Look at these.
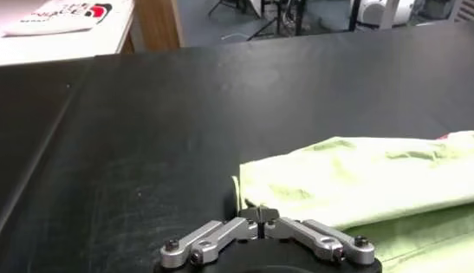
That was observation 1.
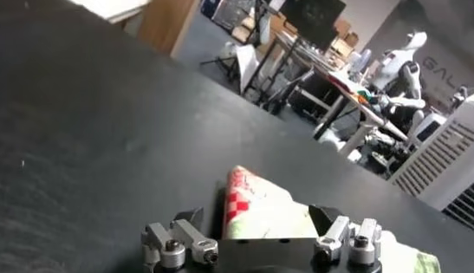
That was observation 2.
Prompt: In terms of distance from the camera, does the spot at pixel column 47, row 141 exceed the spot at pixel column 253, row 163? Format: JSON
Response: {"result": false}

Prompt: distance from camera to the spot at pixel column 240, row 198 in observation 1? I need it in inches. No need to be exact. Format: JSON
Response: {"result_in": 11}

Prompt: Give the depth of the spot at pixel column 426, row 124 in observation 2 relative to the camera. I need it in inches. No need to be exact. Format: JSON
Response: {"result_in": 76}

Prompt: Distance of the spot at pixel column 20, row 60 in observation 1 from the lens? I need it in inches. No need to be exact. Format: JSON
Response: {"result_in": 23}

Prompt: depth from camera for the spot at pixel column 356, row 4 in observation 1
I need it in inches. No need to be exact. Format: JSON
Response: {"result_in": 90}

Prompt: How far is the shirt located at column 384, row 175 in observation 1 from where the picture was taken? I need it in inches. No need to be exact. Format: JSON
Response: {"result_in": 11}

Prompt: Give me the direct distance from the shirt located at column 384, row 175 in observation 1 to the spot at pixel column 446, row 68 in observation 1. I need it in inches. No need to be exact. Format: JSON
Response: {"result_in": 13}

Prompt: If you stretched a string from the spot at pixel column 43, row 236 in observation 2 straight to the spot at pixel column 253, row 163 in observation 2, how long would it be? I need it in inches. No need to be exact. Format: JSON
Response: {"result_in": 10}

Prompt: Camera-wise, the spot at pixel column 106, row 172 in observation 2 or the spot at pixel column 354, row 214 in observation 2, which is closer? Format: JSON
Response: {"result": "spot at pixel column 106, row 172 in observation 2"}

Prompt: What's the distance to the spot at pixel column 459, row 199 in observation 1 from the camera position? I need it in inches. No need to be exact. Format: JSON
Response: {"result_in": 10}

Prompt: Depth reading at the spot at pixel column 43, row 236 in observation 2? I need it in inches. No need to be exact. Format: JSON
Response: {"result_in": 7}

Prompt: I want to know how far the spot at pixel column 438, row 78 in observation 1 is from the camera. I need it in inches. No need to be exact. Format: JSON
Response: {"result_in": 18}

